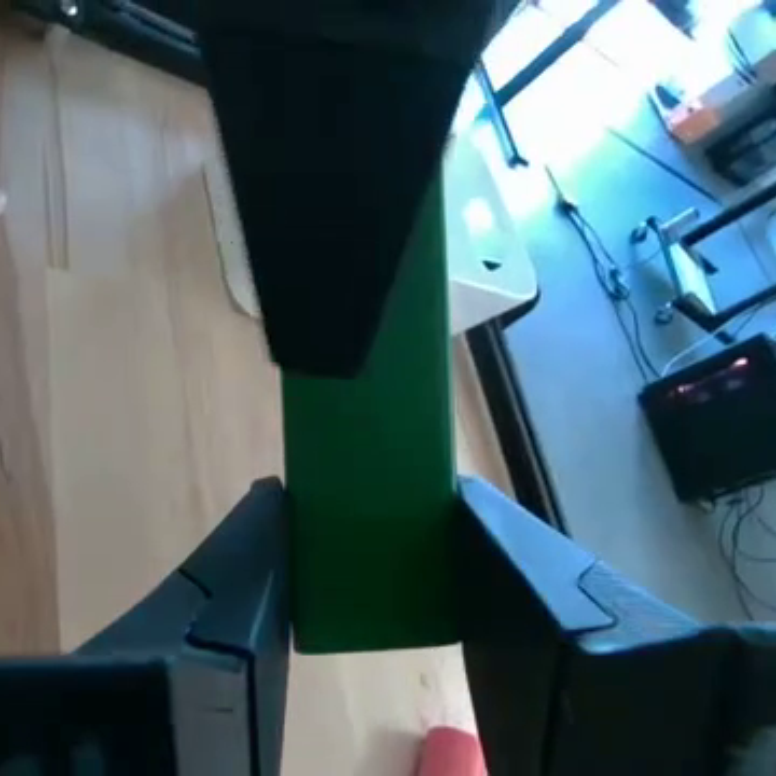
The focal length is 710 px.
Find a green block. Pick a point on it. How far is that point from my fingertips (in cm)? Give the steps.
Where the fingertips would meet: pixel (368, 508), depth ≈ 10.9 cm
Green block: pixel (367, 423), depth ≈ 9.9 cm
Ahead = object depth − fingertip depth = 9.9 − 10.9 = -1.0 cm
Right of the fingertips ≈ -0.1 cm
Down from the fingertips ≈ -1.4 cm
Straight-line distance = √(ahead² + right² + down²) = √((-1.0)² + (-0.1)² + (-1.4)²) = 1.7 cm
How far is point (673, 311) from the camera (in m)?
3.308
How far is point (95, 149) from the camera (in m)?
0.389
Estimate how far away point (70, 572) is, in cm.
28.2
